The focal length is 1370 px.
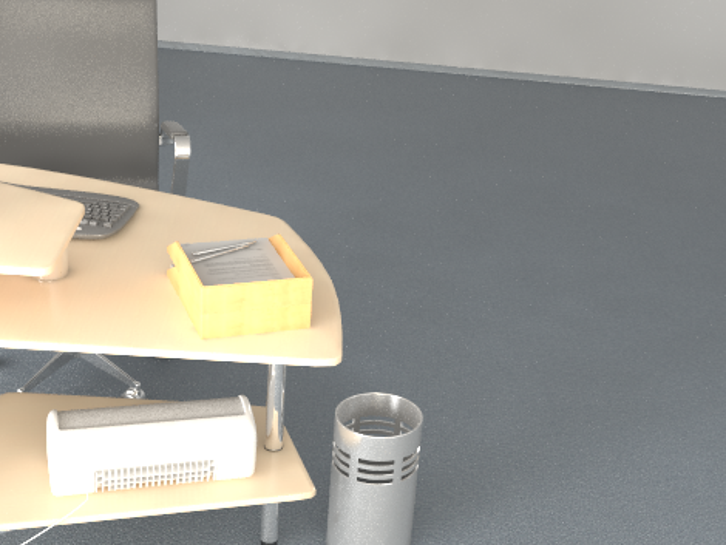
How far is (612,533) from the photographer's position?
3508 mm

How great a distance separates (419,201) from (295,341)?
2763 millimetres

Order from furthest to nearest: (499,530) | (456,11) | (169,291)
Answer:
(456,11)
(499,530)
(169,291)

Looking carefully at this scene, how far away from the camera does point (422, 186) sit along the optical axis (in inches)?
223

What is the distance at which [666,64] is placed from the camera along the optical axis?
7151 millimetres

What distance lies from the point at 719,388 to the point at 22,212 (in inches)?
90.9

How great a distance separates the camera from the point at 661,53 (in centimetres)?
713

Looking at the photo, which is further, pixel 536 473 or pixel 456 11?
pixel 456 11

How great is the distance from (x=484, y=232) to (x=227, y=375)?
1.49 metres

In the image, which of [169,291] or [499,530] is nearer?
[169,291]

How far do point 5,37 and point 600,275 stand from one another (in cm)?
223

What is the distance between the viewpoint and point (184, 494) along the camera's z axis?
3086 millimetres

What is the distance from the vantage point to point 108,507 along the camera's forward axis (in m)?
3.03

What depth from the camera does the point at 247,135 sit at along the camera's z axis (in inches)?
239

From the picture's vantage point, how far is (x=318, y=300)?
117 inches

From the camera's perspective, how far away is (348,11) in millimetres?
7089

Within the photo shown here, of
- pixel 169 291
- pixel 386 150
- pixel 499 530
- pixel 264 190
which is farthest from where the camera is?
pixel 386 150

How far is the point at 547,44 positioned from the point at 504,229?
213 cm

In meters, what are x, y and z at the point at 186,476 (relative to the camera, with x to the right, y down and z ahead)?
(-0.39, 0.45, 3.10)

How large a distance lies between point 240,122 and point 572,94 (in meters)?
1.82

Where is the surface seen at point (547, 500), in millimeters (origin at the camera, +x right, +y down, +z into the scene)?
(492, 611, 3629)

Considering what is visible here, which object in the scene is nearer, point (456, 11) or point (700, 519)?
point (700, 519)

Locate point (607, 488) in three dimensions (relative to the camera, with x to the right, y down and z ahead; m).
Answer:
(0.67, 0.59, 3.70)
